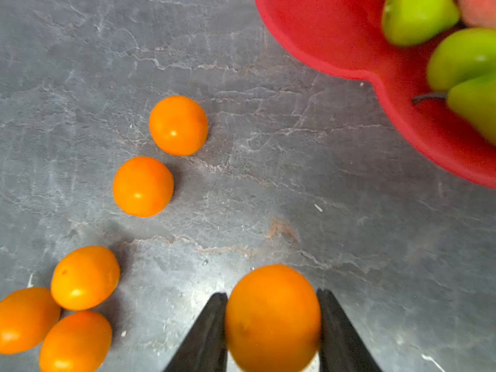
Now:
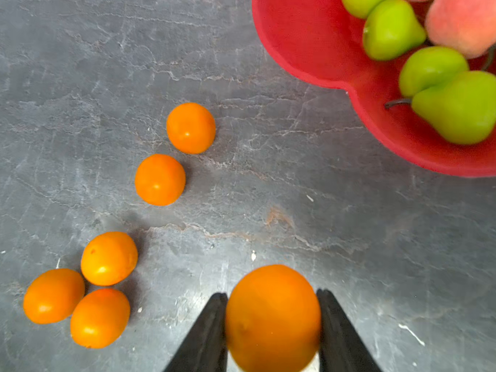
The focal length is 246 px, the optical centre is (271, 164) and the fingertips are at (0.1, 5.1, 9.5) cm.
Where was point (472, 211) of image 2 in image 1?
out of view
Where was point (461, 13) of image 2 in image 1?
out of view
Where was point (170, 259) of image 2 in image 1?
[157, 276]
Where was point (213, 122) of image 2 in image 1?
[205, 118]
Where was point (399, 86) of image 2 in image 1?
[428, 77]
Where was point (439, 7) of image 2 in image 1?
out of view
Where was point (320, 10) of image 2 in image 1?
out of view
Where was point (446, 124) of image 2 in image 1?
out of view
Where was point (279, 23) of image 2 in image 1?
out of view
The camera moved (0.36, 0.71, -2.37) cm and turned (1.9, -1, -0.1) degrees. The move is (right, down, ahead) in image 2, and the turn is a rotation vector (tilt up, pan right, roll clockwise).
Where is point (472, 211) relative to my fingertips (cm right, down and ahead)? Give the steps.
In image 1: out of view, so can't triangulate
Estimated depth ≈ 14.4 cm
Right of the camera ≈ 11.9 cm
Down from the camera ≈ 2.6 cm
Offset = (right, down, depth) - fingertips = (11.9, 2.6, 14.4) - (0.1, 5.1, 9.5) = (11.8, -2.5, 4.9) cm
Between the fingers? no
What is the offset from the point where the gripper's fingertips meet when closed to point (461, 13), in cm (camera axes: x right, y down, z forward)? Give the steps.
In image 1: out of view, so can't triangulate
Estimated depth ≈ 12.6 cm
Right of the camera ≈ 9.8 cm
Down from the camera ≈ -7.2 cm
Offset = (right, down, depth) - fingertips = (9.8, -7.2, 12.6) - (0.1, 5.1, 9.5) = (9.7, -12.3, 3.1) cm
Between the fingers? no
